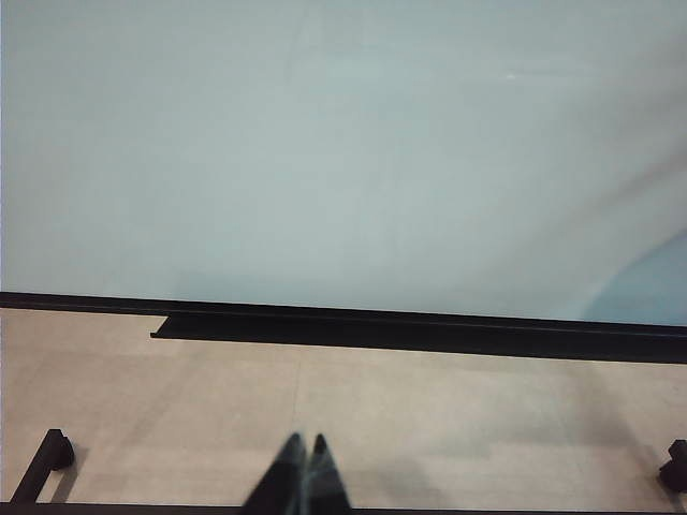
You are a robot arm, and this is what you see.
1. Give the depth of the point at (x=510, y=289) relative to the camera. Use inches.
~23.3 inches
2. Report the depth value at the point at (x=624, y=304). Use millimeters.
~599 millimeters
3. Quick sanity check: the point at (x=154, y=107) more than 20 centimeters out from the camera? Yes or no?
yes
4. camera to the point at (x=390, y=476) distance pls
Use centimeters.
~45.1 centimeters
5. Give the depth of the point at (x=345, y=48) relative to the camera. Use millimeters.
~439 millimeters
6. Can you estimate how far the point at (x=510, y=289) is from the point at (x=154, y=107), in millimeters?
~443 millimeters
